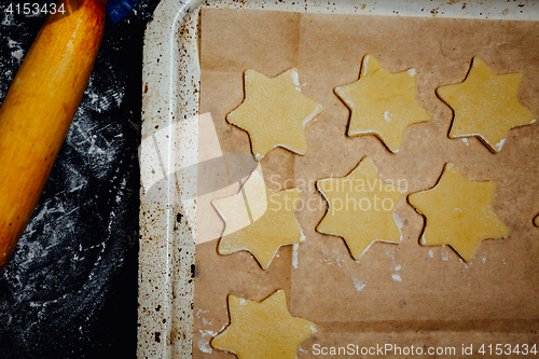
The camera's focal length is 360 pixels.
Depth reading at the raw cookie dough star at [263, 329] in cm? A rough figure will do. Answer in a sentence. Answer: The camera is separated from the raw cookie dough star at [263, 329] by 25 cm.
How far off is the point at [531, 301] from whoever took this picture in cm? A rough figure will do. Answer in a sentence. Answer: The camera is separated from the point at [531, 301] by 27 cm.
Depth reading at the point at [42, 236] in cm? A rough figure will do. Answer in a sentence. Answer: From the viewpoint of this photo, the point at [42, 236] is 26 cm away.
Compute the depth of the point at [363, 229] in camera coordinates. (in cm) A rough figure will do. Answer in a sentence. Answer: The point at [363, 229] appears at a camera distance of 26 cm.
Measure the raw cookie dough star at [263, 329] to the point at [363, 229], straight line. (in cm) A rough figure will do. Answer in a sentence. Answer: The distance from the raw cookie dough star at [263, 329] to the point at [363, 229] is 10 cm.
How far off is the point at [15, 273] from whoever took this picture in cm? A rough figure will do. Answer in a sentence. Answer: The estimated depth of the point at [15, 273] from the camera is 26 cm.
